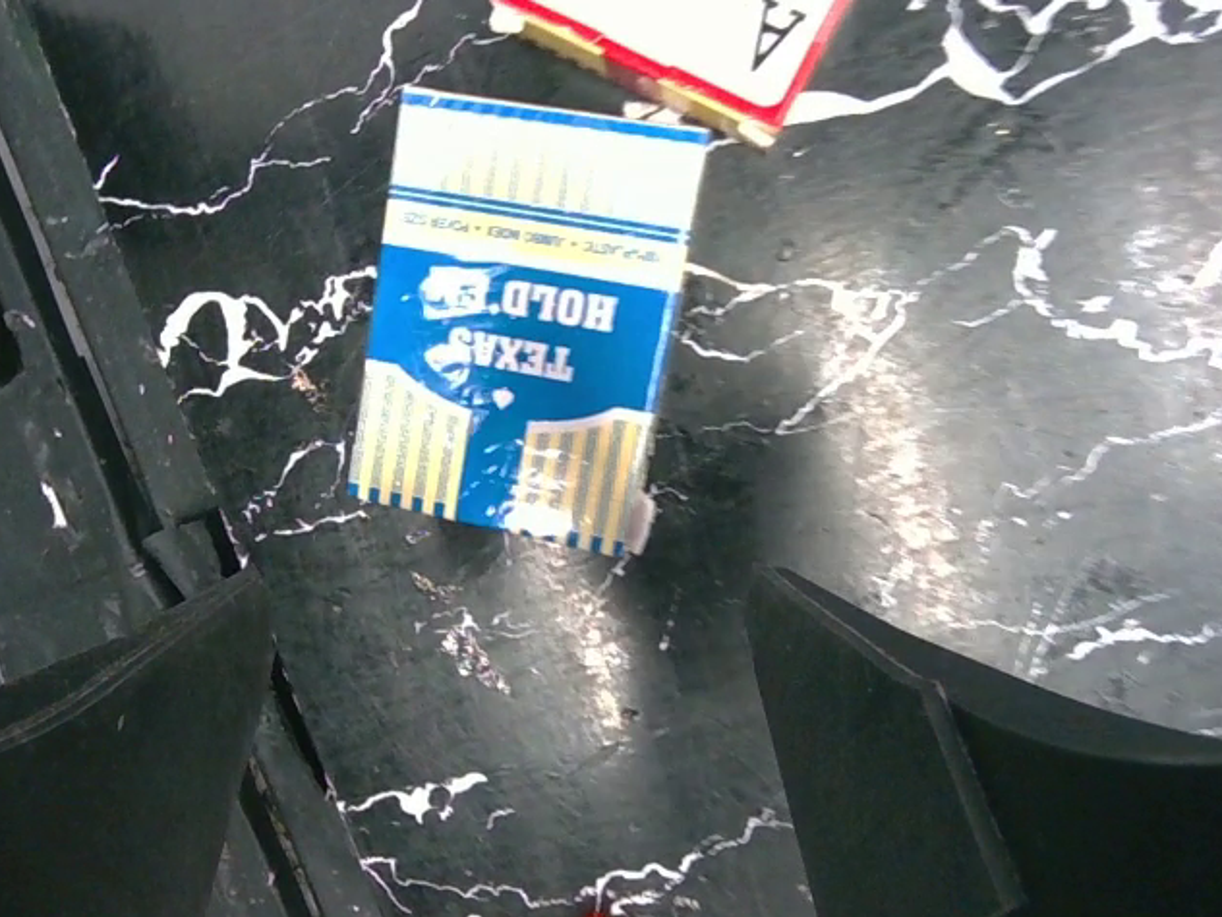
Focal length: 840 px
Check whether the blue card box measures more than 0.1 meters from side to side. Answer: no
